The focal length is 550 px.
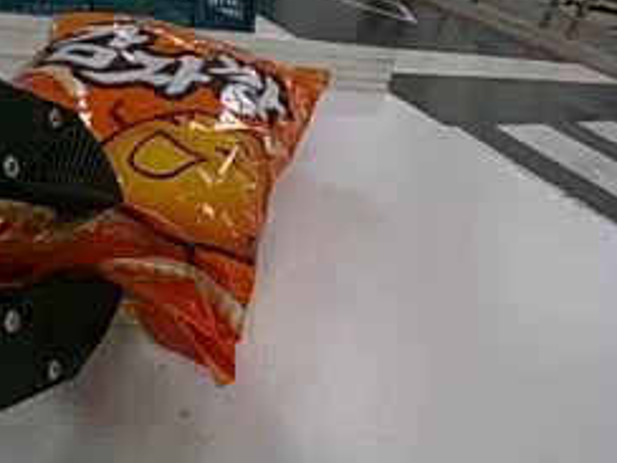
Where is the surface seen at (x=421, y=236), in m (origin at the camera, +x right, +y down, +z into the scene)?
(0.072, 0.003, 0.357)

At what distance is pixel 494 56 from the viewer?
202.44 inches

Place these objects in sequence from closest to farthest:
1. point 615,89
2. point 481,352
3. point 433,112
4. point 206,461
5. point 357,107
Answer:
point 206,461, point 481,352, point 357,107, point 433,112, point 615,89

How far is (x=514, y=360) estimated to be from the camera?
10.71 inches

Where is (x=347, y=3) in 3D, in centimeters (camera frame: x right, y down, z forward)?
(39.7, -233.1, 566.0)

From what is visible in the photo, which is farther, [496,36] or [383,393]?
[496,36]

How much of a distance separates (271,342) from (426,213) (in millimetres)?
182

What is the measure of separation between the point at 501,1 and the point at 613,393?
27.342 feet

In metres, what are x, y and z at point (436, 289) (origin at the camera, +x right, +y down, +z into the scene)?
(0.071, 0.033, 0.308)

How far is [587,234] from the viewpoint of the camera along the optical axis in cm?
42.0

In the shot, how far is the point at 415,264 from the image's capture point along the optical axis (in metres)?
0.326

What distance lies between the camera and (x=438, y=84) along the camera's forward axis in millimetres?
3781

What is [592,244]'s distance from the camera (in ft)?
1.335

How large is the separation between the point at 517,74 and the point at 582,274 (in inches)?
190.46

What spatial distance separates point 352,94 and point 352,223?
26.7 centimetres

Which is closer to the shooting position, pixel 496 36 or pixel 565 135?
pixel 565 135

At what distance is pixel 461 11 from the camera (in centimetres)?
699.2

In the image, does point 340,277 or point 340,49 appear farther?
point 340,49

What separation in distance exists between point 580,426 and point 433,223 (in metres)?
0.164

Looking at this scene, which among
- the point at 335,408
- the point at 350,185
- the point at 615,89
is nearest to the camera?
the point at 335,408

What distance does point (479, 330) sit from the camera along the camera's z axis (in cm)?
28.5

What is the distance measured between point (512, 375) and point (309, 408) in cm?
10.6

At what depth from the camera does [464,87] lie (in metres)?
3.904
